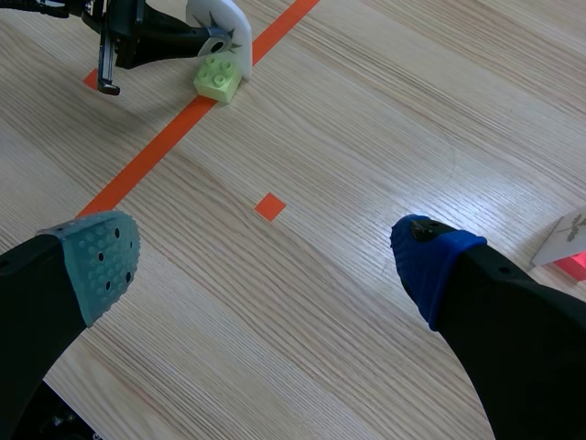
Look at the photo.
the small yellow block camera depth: 13 in
